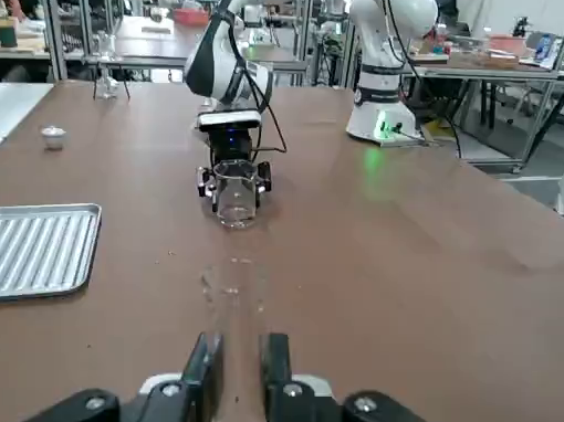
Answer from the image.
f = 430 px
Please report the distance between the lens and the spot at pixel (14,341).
The spot at pixel (14,341) sits about 19.1 in away.
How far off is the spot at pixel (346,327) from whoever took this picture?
22.0 in.
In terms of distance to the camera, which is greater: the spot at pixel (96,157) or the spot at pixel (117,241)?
The spot at pixel (96,157) is the farther one.
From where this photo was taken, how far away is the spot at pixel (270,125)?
Close to 51.8 in.
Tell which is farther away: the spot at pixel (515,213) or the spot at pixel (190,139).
Probably the spot at pixel (190,139).
